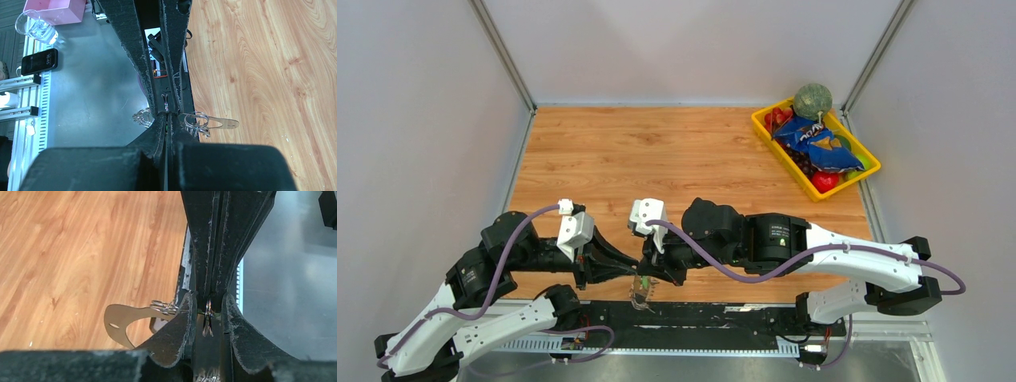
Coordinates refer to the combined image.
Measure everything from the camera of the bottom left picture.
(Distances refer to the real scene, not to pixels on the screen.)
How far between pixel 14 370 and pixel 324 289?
624mm

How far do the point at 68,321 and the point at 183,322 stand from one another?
1.428 feet

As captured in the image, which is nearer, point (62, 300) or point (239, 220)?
point (239, 220)

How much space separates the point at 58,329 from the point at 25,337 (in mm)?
47

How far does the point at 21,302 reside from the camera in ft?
1.683

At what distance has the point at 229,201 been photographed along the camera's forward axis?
109mm

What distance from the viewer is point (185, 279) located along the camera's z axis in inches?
21.80

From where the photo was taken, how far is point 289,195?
2.260ft

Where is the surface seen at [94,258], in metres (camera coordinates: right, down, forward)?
(-0.142, -0.056, 0.563)

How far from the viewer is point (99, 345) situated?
1.584 feet

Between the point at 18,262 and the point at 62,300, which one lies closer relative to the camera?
the point at 62,300

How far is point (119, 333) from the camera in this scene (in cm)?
22.6

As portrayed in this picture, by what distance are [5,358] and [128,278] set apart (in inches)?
20.08

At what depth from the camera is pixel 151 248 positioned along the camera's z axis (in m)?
0.582

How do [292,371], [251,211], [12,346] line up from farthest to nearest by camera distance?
[12,346] > [251,211] > [292,371]

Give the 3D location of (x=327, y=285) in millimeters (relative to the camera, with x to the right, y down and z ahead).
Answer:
(345, 0, 557)

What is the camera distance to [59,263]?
0.553m
